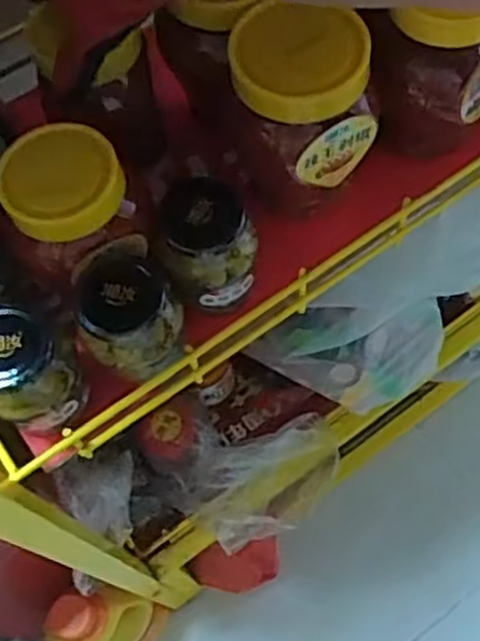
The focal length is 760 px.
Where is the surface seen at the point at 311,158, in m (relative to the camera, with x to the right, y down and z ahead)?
(0.051, -0.116, 0.538)

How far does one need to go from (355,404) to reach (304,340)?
0.426 ft

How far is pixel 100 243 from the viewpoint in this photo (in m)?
0.514

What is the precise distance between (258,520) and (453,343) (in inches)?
13.92

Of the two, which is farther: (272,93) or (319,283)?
(319,283)

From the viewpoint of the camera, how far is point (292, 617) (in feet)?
3.691

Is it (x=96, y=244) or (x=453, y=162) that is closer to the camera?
(x=96, y=244)

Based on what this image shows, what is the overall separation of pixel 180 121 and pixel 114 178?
0.766ft

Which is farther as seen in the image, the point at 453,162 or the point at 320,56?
the point at 453,162

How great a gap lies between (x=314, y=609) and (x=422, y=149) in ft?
2.511

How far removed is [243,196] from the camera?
0.626 metres

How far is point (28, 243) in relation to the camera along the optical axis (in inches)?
20.24

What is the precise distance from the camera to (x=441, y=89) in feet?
1.823

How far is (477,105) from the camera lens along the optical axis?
58.2cm

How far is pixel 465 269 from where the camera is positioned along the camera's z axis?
600mm

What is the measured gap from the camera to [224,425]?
3.194 feet

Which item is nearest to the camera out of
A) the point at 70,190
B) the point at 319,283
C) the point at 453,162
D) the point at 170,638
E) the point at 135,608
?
the point at 70,190

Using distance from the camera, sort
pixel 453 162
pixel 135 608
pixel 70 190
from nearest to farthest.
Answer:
pixel 70 190 → pixel 453 162 → pixel 135 608

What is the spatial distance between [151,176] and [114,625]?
0.565 meters

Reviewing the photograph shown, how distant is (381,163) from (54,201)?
0.283 metres

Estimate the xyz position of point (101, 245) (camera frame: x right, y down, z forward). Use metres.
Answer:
(-0.092, -0.050, 0.514)

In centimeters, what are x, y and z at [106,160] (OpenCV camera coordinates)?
(-8.6, -10.4, 49.9)

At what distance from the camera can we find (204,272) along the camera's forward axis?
1.726 feet
